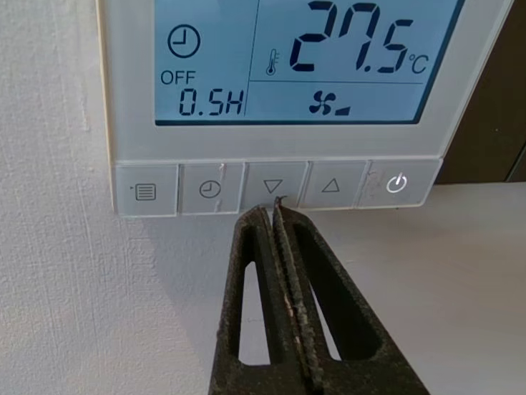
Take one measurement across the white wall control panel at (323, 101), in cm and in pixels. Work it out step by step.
Actual size ≈ 8.8 cm
Endpoints: (105, 101), (468, 101)
Size in pixels = 468 − 105 = 363 px
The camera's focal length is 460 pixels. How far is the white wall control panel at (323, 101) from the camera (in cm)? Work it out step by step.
Distance from the camera = focal length × actual size / size in pixels = 460 × 8.8 / 363 = 11.2 cm
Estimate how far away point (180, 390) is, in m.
0.193
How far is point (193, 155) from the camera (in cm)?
11.3
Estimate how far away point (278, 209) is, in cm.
11.9
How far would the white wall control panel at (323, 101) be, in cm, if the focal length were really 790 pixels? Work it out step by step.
Distance from the camera = focal length × actual size / size in pixels = 790 × 8.8 / 363 = 19.2 cm
